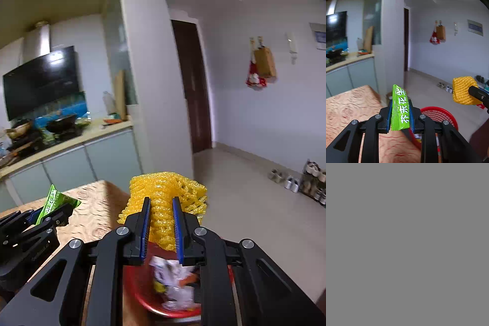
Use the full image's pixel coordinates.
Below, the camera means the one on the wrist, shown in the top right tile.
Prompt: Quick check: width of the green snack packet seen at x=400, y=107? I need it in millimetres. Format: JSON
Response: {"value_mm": 21}

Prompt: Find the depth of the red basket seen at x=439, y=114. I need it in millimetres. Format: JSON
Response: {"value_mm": 309}

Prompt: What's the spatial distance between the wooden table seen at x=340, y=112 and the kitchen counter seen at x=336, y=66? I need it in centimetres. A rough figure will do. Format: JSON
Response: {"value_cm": 73}

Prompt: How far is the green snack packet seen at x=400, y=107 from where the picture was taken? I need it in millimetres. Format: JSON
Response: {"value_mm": 90}

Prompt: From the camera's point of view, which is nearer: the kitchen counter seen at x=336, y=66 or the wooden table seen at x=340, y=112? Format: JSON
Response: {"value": "wooden table"}

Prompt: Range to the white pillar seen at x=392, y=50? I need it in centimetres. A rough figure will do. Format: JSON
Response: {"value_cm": 84}

